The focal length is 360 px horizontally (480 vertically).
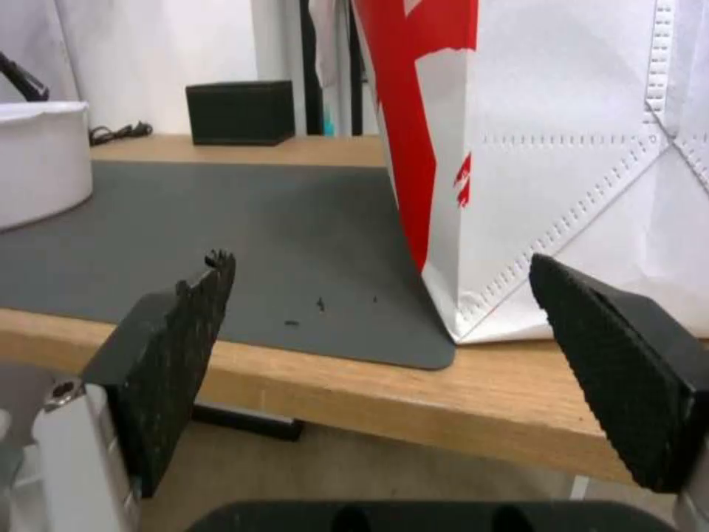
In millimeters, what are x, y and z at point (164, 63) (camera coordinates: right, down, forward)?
(-487, -397, 925)

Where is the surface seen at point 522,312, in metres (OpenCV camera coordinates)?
(0.096, 0.018, 0.206)

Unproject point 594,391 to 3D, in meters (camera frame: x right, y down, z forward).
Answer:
(0.064, 0.024, 0.095)

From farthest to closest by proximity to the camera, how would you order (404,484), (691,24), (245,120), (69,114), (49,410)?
(404,484)
(245,120)
(69,114)
(691,24)
(49,410)

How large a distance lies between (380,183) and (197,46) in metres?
0.661

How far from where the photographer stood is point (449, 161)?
0.205 metres

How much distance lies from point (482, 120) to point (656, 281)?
117 millimetres

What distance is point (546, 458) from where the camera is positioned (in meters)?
0.175

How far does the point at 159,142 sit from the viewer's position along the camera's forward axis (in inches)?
33.42

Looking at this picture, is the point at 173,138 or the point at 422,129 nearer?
the point at 422,129

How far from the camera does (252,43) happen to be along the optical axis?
2.821 ft

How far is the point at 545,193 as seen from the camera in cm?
19.3

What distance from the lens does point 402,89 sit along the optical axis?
22.6 cm

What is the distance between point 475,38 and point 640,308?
0.136 metres

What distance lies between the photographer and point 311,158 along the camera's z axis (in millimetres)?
660

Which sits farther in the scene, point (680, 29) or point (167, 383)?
point (680, 29)

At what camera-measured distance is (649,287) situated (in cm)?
19.7

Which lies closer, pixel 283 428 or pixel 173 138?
pixel 173 138

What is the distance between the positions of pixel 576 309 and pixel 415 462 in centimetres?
116.2

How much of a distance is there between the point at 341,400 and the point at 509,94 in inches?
5.91

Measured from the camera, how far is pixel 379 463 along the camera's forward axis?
1158mm

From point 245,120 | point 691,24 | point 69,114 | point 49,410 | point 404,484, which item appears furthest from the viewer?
point 404,484

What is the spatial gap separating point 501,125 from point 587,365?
12.1 centimetres
